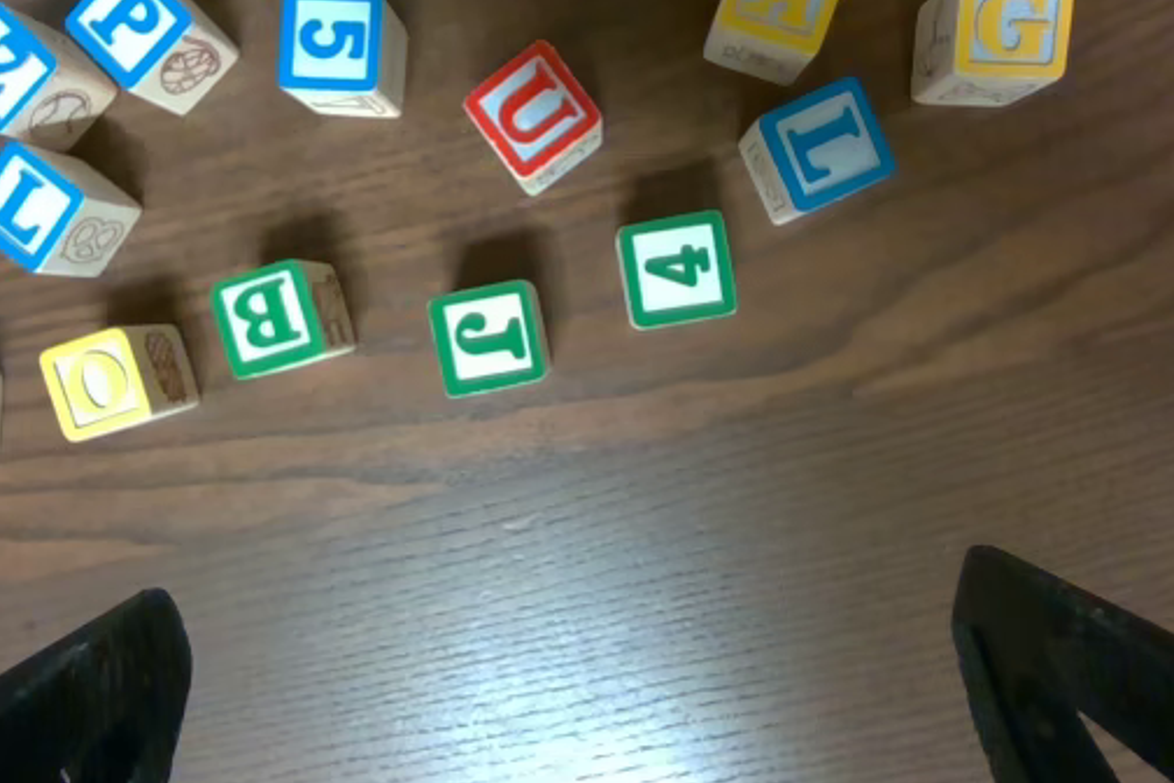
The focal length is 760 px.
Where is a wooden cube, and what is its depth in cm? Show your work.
Location: (117, 374)
Endpoints: (104, 332), (135, 425)
Size in pixels = √((135 − 104)² + (425 − 332)²) = 98 px
True size ≈ 3.0 cm
Distance from the camera = focal length × true size ÷ size in pixels = 760 × 3.0 ÷ 98 = 23.3 cm
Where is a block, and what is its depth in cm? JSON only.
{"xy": [998, 17], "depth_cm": 20.6}
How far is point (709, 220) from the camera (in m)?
0.215
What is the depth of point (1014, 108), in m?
0.236
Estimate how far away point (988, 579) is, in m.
0.088
